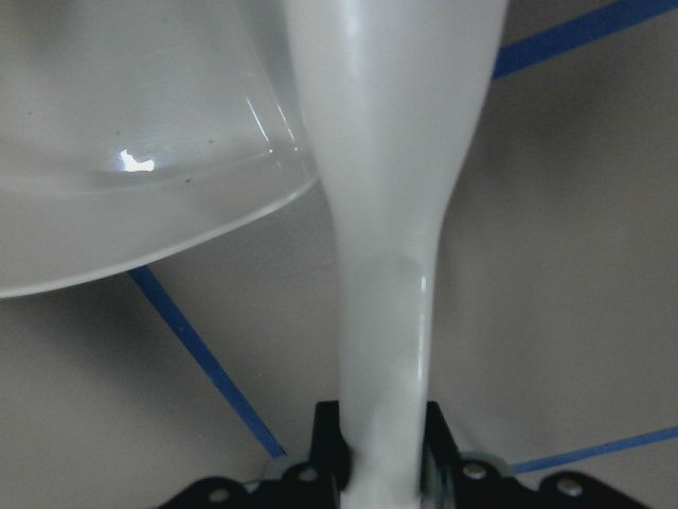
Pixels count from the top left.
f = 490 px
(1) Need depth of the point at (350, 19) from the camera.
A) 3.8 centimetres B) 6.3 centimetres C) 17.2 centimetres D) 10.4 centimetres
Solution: D
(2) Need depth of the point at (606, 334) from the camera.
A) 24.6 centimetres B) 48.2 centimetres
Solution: A
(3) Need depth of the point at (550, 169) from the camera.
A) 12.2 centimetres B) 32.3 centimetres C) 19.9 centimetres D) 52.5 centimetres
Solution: C
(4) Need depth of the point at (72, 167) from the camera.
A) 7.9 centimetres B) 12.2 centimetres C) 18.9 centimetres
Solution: C
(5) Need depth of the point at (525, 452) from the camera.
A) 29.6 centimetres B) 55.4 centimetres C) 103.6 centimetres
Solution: A
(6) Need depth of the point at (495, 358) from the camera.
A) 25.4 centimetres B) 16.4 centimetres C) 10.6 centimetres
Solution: A
